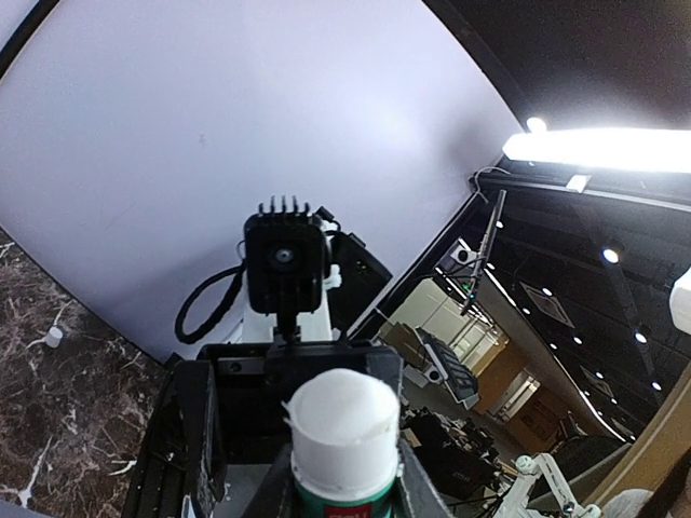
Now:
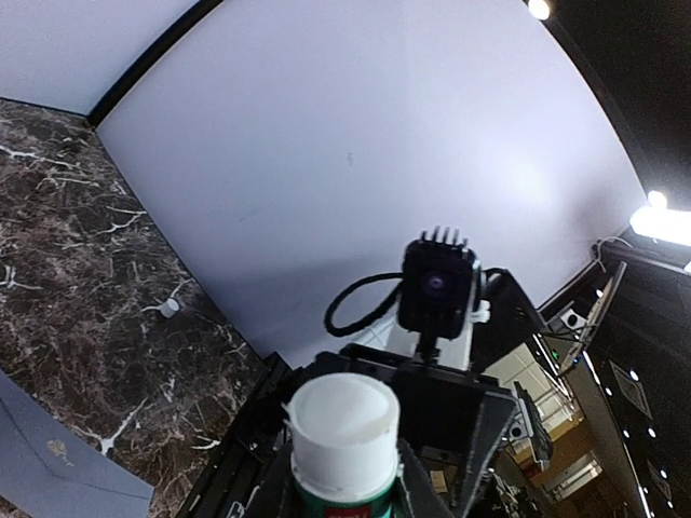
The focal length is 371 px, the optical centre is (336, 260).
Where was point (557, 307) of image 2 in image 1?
[444, 246]
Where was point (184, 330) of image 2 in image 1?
[74, 356]
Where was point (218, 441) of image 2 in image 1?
[134, 461]
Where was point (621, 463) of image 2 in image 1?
[556, 373]
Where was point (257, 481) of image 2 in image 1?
[185, 491]
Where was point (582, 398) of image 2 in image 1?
[502, 322]
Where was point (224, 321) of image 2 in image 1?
[113, 335]
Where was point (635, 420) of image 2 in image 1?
[558, 332]
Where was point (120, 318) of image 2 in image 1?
[7, 362]
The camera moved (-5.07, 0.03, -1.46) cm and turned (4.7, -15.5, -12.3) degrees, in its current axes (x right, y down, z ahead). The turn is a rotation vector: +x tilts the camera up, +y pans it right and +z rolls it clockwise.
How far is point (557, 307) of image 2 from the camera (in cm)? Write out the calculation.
Match in image 1: (444, 246)
Lens distortion: too large to triangulate
Estimated depth: about 70.7 cm
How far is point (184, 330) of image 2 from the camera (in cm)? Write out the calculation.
Match in image 1: (74, 356)
Lens distortion: too large to triangulate
Estimated depth: about 57.8 cm
